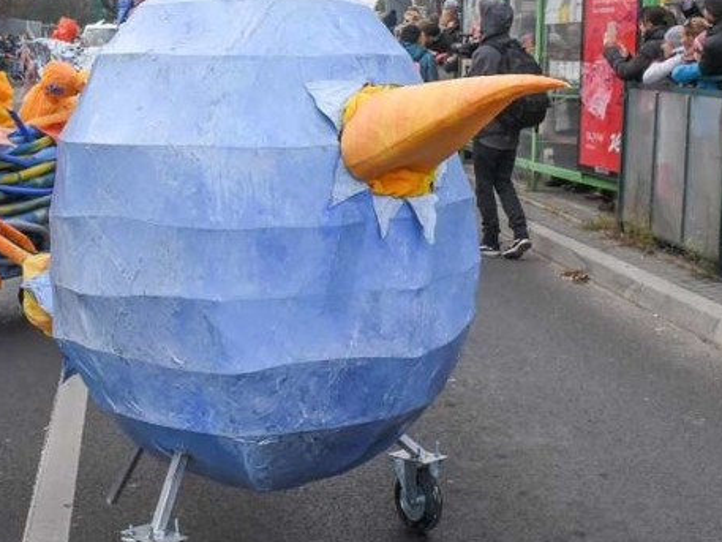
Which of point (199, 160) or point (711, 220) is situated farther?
point (711, 220)

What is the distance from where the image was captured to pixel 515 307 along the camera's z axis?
8.49 metres

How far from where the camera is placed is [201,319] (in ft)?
11.2

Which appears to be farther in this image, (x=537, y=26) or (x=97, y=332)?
(x=537, y=26)

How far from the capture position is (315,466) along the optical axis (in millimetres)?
3680

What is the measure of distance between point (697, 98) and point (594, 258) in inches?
51.0

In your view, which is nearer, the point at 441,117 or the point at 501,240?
the point at 441,117

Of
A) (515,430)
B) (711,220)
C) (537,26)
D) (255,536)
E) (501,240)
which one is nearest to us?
(255,536)

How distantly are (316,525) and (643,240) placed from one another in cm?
589

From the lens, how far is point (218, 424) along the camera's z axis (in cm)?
350

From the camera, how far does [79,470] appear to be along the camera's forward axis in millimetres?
5136

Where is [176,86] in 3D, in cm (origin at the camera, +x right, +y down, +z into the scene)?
(-48, -48, 352)

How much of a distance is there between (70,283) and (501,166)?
22.1 ft

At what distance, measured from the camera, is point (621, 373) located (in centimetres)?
683

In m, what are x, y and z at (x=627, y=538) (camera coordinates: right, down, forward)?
(0.87, 0.87, 4.57)

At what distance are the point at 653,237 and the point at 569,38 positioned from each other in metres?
3.74

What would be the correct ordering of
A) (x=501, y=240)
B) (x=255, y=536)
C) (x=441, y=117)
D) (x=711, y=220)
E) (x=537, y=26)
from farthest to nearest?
(x=537, y=26) > (x=501, y=240) > (x=711, y=220) > (x=255, y=536) > (x=441, y=117)

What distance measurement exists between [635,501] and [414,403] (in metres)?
1.52

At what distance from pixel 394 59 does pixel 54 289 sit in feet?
3.81

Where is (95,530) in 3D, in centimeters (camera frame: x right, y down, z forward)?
(-87, 85, 451)

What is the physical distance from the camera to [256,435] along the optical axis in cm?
348

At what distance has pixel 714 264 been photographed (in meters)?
8.82

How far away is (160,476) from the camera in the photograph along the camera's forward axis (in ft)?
16.5
